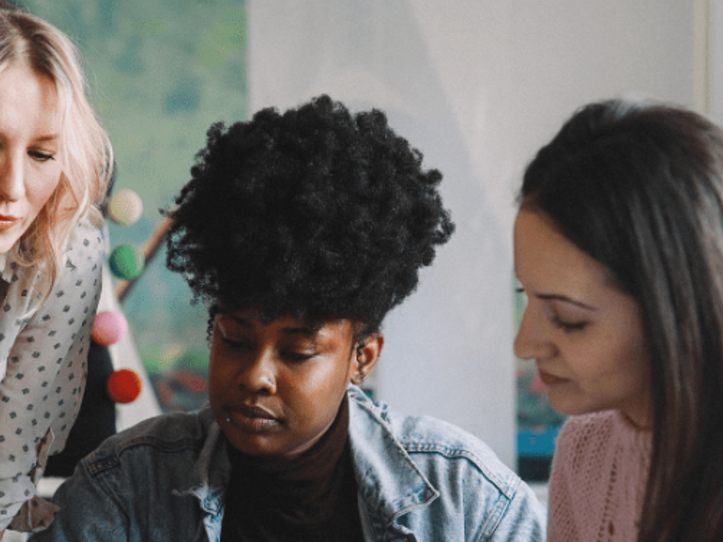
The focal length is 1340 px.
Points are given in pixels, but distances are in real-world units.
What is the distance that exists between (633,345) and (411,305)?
10.0 ft

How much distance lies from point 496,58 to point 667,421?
3.27 meters

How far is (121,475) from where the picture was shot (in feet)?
5.17

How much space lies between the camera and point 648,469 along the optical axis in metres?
1.01

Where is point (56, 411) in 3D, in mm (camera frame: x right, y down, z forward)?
(-421, 193, 1814)

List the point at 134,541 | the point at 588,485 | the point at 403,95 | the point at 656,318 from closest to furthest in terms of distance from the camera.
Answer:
1. the point at 656,318
2. the point at 588,485
3. the point at 134,541
4. the point at 403,95

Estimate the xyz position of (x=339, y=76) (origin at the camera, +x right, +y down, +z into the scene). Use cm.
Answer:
(-7, -59, 419)

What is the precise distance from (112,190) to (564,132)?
303cm

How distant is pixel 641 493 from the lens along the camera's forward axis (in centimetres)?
111

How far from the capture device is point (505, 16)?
4172 millimetres

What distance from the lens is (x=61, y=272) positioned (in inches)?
68.4

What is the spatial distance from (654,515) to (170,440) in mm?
748

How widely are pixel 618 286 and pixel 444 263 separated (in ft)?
10.1

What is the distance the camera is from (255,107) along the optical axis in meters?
4.07

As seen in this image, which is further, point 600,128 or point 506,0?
point 506,0

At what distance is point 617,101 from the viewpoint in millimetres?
1111

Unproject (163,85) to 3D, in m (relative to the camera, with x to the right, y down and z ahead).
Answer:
(-0.61, -0.57, 4.14)

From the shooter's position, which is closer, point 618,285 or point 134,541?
point 618,285

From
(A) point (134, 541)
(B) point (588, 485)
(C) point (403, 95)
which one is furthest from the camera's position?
(C) point (403, 95)

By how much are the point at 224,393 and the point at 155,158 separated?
2776 millimetres

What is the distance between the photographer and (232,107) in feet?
13.7

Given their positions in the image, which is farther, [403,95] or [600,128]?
[403,95]

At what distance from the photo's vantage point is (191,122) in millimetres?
4158
